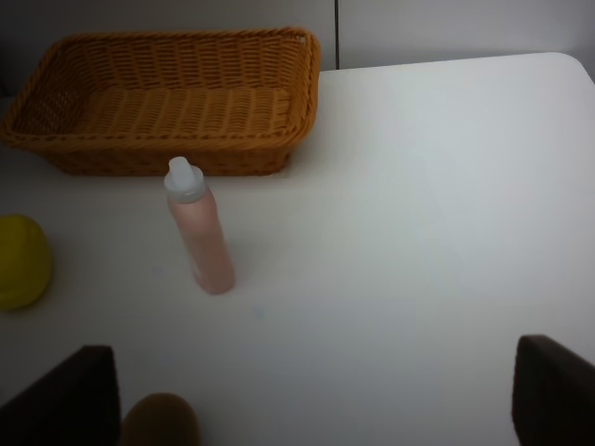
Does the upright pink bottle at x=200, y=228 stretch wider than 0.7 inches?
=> yes
